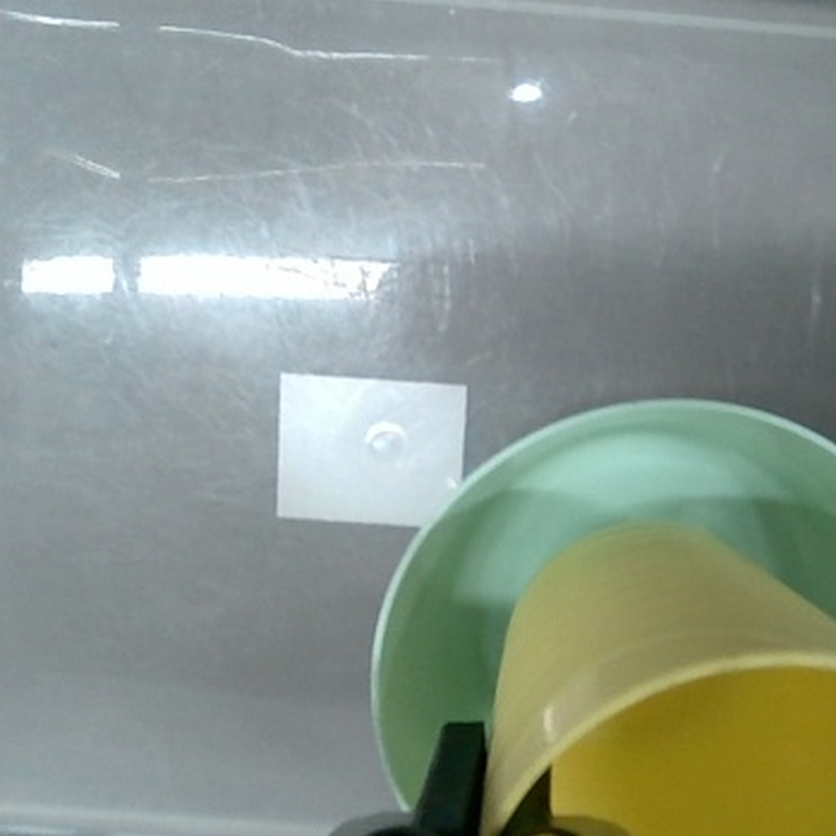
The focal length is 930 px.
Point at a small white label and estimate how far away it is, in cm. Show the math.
Location: (370, 449)
Opposite edges: (279, 445), (461, 457)
Size in pixels = √((461 - 279)² + (457 - 445)²) = 182 px
Physical size ≈ 4.4 cm
Depth = focal length · physical size / size in pixels = 930 · 4.4 / 182 = 22.5 cm
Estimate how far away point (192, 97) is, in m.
0.210
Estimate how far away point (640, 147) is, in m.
0.214
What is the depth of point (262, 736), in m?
0.238
